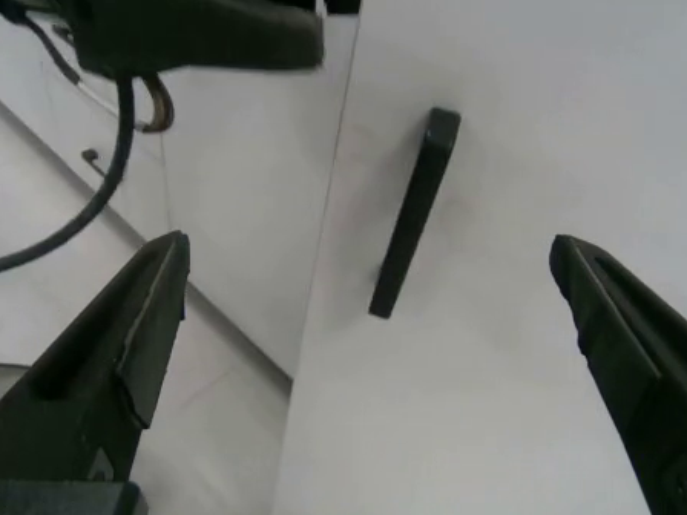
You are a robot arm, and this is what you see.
<question>Report the depth value at the surface at (x=187, y=160). [centimeters]</question>
<answer>65.8</answer>
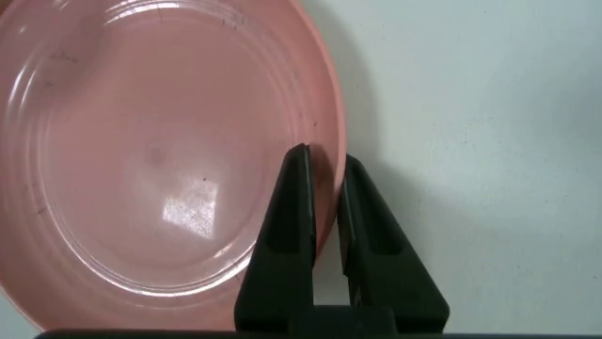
<question>Report the depth value at the surface at (x=241, y=80). [centimeters]</question>
<answer>14.5</answer>
